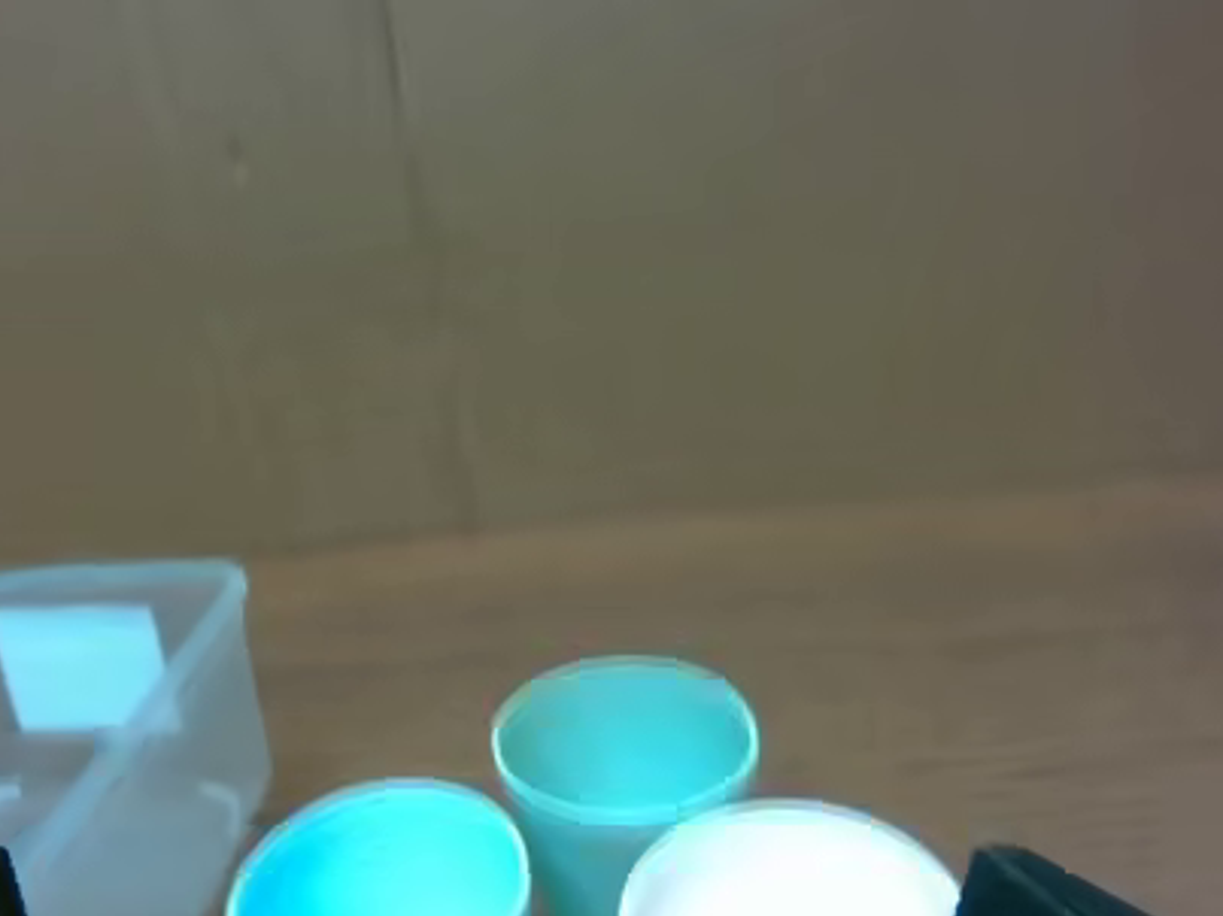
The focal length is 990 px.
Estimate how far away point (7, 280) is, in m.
0.61
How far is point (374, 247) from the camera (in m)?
0.57
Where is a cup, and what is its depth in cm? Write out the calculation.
Pixel: (626, 732)
Endpoints: (540, 896), (673, 661)
Size in pixels = sqrt((673 - 540)**2 + (896 - 661)**2) = 270 px
True size ~ 8.4 cm
Distance from the camera = focal length * true size / size in pixels = 990 * 8.4 / 270 = 30.8 cm
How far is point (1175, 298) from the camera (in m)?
0.53
